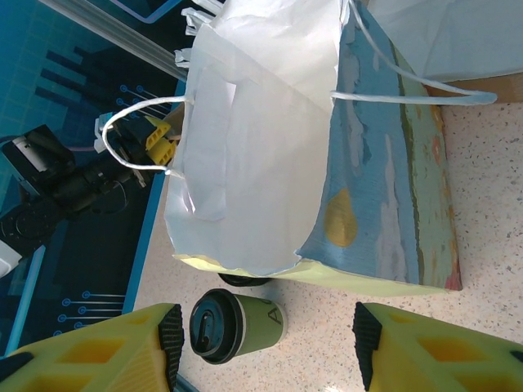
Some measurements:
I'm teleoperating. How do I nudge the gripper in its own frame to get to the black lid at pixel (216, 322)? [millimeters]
57 millimeters left; 227 millimeters down; 207 millimeters forward

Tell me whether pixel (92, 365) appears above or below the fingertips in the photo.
below

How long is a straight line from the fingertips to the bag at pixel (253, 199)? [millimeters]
202 millimeters

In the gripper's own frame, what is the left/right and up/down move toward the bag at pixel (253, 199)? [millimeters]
10 millimeters left; 57 millimeters down

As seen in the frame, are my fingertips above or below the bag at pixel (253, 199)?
below

